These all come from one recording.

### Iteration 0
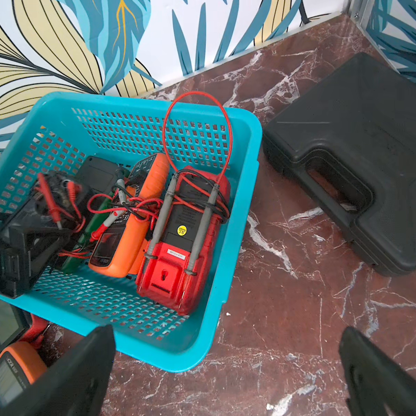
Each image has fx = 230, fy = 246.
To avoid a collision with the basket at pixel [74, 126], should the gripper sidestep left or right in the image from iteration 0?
right
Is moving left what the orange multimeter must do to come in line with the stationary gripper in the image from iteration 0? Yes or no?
no

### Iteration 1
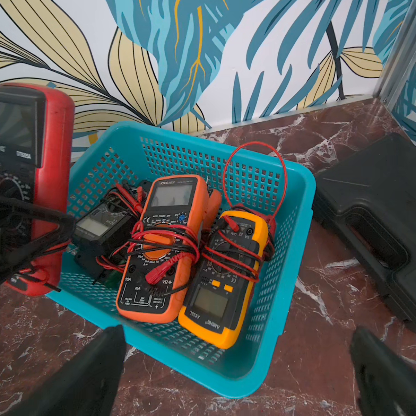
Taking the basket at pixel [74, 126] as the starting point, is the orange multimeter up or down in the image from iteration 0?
down
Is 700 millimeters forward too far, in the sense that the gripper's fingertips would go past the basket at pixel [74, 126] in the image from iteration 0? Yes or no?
yes
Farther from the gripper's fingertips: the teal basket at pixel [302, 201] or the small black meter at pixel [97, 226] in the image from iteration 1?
small black meter
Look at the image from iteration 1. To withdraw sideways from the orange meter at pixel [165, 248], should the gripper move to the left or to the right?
right
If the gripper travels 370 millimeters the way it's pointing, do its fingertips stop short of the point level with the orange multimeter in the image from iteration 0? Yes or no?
no
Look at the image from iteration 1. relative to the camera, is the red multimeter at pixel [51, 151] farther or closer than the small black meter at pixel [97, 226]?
closer
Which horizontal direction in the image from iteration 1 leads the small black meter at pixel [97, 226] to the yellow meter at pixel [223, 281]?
right
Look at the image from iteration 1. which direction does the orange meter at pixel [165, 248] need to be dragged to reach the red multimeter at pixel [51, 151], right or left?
left
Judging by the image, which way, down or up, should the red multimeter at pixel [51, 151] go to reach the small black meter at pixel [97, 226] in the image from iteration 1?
down
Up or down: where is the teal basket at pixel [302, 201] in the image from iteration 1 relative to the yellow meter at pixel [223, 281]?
up
